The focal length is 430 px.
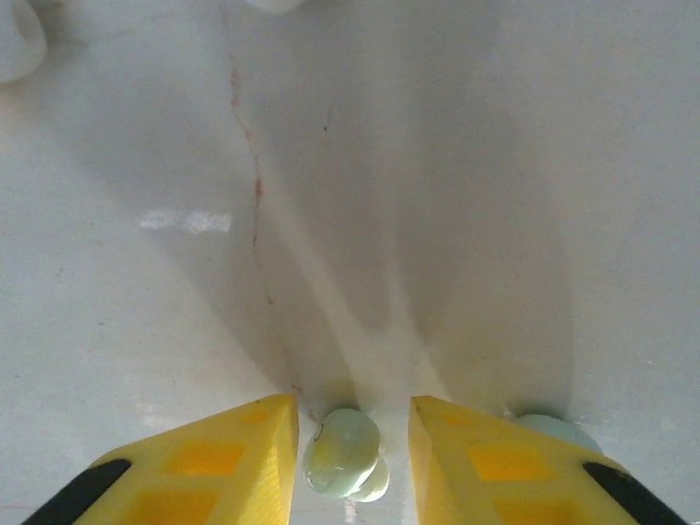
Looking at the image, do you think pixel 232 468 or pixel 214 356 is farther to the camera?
pixel 214 356

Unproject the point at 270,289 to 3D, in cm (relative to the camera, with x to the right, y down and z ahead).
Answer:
(-1.4, 0.5, 8.0)

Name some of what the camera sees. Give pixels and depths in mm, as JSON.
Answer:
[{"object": "white table", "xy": [492, 219], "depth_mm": 69}, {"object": "tiny pale-mint plastic earbud", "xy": [342, 451], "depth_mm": 86}]

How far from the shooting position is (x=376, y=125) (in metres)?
0.063

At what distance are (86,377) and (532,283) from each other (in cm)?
9.9

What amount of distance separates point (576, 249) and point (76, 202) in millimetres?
85

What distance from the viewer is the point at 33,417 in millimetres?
109

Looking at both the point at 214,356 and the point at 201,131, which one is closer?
the point at 201,131

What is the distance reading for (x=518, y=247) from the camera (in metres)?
0.072

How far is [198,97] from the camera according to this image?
6.2cm

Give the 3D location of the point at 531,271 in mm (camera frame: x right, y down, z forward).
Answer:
(32, 2, 74)

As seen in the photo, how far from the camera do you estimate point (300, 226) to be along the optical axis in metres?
0.073

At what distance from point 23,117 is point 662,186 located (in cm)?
9.8

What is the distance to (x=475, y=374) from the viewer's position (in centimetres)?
8.8

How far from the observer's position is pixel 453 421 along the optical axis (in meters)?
0.077

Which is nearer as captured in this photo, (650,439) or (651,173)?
(651,173)

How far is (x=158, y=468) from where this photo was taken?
62mm
